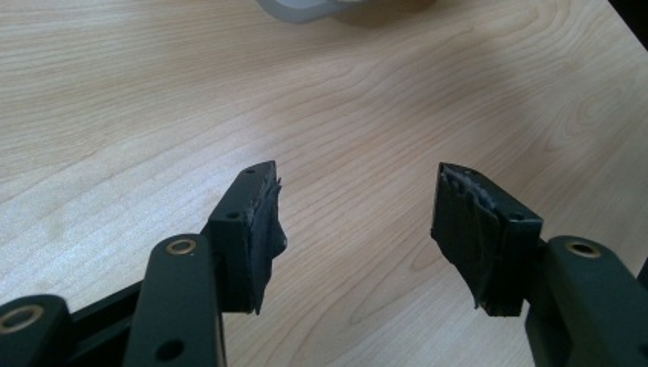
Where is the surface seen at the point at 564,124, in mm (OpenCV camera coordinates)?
(230, -56, 314)

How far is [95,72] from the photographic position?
0.161m

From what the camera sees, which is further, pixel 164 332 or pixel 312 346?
pixel 312 346

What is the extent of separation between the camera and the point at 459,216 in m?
0.089

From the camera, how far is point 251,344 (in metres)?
0.146

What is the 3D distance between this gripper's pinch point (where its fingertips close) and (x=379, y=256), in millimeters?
87

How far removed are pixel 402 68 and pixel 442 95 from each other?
38mm

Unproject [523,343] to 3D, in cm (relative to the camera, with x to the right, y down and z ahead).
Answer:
(12.4, 10.0, 20.5)

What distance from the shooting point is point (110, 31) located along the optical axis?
171 millimetres

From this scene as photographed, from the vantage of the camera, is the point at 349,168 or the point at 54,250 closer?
the point at 54,250

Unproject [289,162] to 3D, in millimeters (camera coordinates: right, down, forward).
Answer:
(-19, -12, 185)

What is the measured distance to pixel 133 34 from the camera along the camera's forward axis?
0.175 m

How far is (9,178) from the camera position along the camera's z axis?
0.436 ft

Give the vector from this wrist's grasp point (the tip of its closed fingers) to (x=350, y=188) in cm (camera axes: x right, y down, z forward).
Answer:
(0.6, 0.1, 8.3)

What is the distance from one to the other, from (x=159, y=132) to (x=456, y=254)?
144 mm

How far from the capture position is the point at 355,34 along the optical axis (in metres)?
0.242

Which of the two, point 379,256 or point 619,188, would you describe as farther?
point 619,188

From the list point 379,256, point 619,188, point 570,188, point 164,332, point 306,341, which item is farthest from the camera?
point 619,188

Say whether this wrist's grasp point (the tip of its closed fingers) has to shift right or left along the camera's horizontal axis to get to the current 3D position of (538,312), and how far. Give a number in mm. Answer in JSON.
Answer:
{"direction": "right", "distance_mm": 36}

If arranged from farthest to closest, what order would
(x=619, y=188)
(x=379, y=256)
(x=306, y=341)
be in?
(x=619, y=188)
(x=379, y=256)
(x=306, y=341)

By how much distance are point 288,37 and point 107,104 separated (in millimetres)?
115

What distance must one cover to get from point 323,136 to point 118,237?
0.117 metres

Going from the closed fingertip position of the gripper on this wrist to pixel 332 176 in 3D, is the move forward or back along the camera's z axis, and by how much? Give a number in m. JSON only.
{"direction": "forward", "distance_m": 0.081}

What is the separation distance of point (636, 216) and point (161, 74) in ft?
1.346

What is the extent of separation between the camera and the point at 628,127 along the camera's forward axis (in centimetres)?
36.5

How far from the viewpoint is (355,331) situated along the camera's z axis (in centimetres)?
16.6

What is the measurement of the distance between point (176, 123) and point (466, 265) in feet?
0.486
